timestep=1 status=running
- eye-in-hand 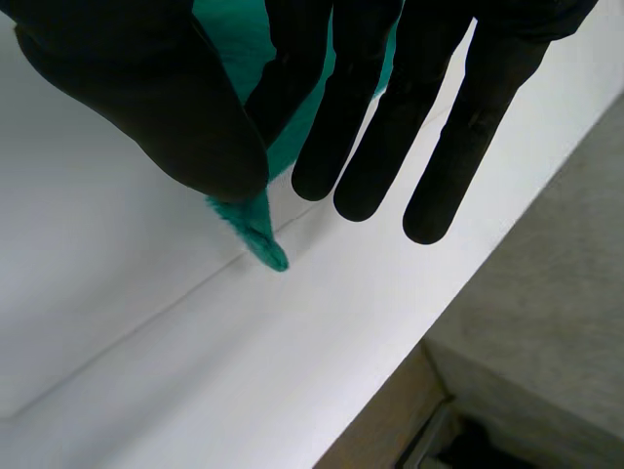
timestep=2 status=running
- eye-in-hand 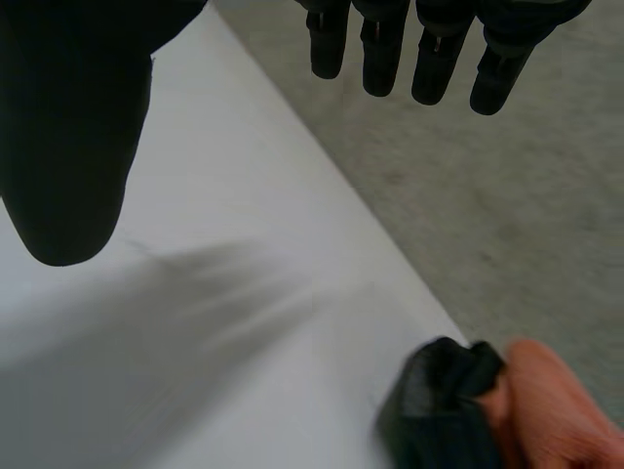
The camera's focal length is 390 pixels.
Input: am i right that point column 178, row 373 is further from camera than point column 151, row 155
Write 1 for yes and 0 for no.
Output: 0
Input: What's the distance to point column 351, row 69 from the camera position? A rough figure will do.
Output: 0.69 m
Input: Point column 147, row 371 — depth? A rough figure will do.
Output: 0.19 m
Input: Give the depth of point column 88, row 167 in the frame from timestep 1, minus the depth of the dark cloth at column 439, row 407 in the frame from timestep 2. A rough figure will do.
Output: -0.14 m
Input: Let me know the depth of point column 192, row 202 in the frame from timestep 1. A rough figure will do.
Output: 0.17 m
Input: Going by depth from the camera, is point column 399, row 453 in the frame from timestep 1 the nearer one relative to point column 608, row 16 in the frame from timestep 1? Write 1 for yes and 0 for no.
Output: 0
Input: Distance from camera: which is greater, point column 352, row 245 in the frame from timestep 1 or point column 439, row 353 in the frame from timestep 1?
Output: Point column 439, row 353 in the frame from timestep 1
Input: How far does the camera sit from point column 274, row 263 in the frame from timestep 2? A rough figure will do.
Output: 0.34 m
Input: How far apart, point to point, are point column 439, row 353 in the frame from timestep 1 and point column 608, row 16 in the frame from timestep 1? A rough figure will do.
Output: 1.08 m
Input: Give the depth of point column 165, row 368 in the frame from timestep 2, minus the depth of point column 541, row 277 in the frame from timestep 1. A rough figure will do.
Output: -0.66 m
